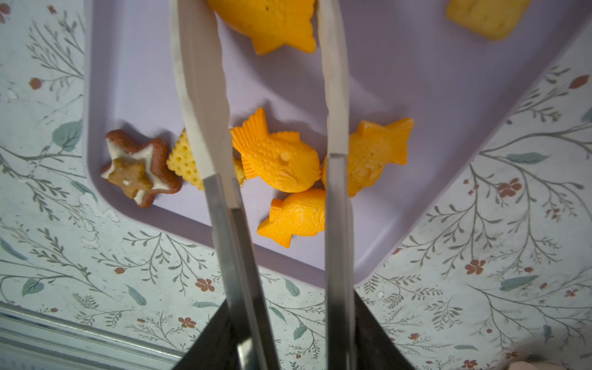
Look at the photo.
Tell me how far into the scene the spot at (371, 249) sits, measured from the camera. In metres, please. The spot at (371, 249) sits about 0.179 m away.
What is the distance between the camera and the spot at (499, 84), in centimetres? 12.4 cm, roughly.
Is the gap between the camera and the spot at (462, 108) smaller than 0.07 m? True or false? False
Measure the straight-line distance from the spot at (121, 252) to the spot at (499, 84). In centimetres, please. 30.5 cm
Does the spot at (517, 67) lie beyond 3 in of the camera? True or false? True
